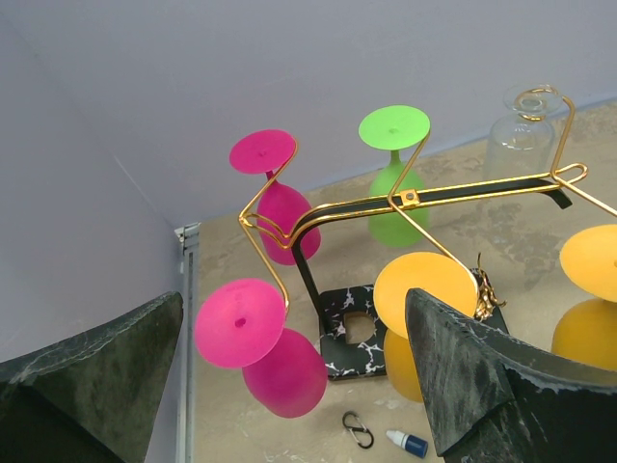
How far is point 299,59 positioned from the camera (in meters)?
0.608

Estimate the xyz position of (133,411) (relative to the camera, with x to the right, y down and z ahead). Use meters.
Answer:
(-0.051, 0.050, 0.106)

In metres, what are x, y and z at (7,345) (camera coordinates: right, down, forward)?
(-0.297, 0.108, 0.360)

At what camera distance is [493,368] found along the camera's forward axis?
0.256 feet

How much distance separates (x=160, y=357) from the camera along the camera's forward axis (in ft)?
0.410

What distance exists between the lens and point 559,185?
1.090 ft

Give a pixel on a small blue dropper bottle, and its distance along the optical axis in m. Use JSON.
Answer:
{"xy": [408, 443], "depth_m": 0.461}

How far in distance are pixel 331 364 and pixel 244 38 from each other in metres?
0.505

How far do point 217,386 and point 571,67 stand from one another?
2.816 feet

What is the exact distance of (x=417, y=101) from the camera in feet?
2.309

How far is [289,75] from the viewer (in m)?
0.624

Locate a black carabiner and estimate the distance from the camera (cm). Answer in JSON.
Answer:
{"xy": [358, 429], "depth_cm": 49.6}

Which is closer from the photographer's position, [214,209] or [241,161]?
[241,161]

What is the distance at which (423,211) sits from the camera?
0.472m

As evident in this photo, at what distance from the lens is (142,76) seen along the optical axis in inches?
22.86

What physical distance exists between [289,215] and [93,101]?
392 millimetres

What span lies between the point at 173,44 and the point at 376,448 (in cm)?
63.5

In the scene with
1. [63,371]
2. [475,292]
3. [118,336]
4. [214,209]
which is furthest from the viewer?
[214,209]

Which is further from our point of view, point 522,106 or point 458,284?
point 522,106
